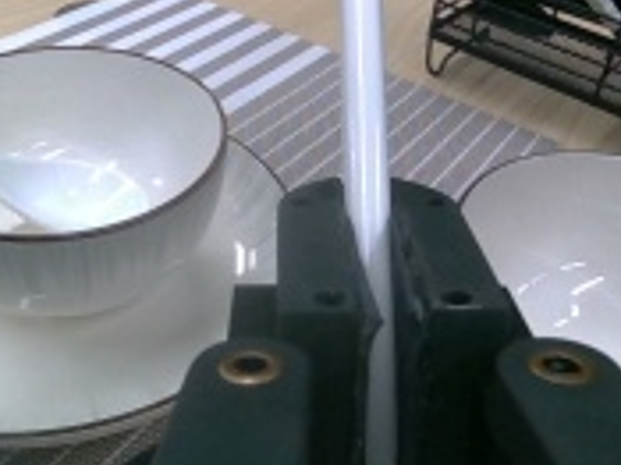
the spot at pixel (x=143, y=179) camera range (cm) = 30
depth at the spot at pixel (x=526, y=104) (cm) = 46
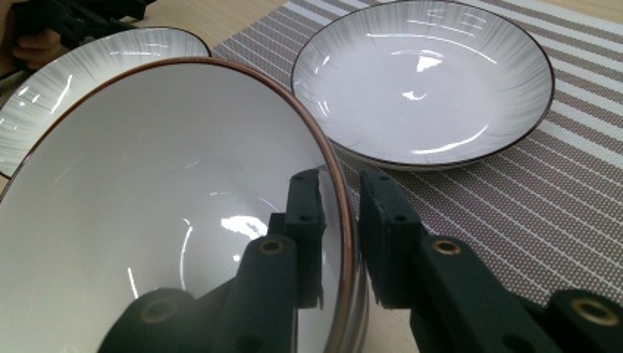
the spot at pixel (x=238, y=91) camera range (cm) = 14
depth at the spot at pixel (x=573, y=86) (cm) = 24
